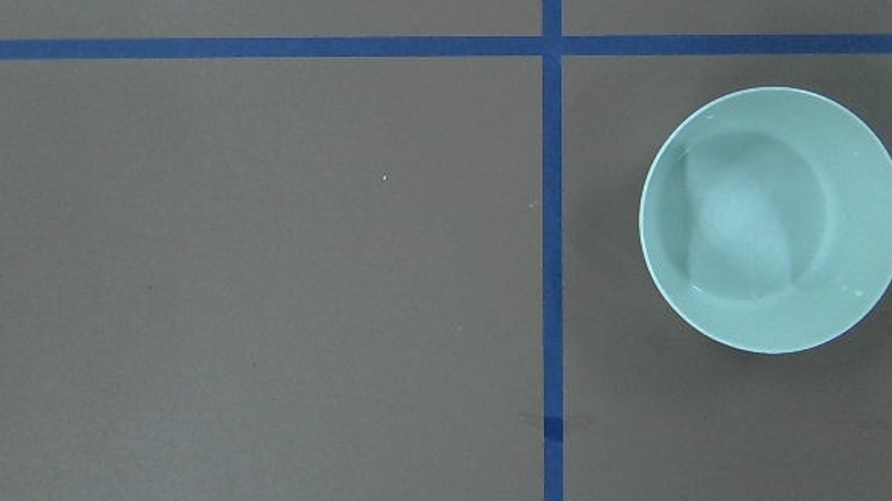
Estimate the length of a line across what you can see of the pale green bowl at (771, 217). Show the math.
Physical size ≈ 12.7 cm
Edges: (772, 87), (772, 353)
Apparent size = 353 − 87 = 266 px
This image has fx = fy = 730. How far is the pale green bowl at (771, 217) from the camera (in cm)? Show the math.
Distance = focal length × physical size ÷ apparent size = 730 × 12.7 ÷ 266 = 34.9 cm
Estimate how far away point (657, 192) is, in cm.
37.7
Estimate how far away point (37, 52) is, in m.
0.381
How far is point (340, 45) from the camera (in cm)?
37.9
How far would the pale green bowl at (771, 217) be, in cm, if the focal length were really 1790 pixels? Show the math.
Distance = focal length × physical size ÷ apparent size = 1790 × 12.7 ÷ 266 = 85.5 cm
